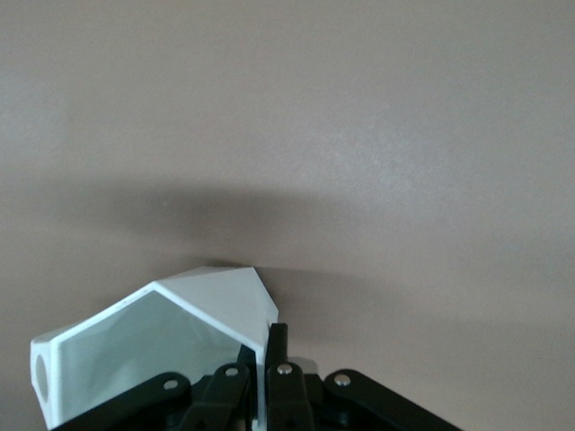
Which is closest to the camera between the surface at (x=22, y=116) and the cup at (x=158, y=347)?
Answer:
cup at (x=158, y=347)
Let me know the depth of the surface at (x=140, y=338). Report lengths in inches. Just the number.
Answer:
6.6
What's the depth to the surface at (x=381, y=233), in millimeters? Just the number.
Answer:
211
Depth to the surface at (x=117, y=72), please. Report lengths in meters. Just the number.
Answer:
0.205
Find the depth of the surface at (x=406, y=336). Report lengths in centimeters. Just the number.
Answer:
21.7
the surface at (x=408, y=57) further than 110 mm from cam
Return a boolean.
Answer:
true
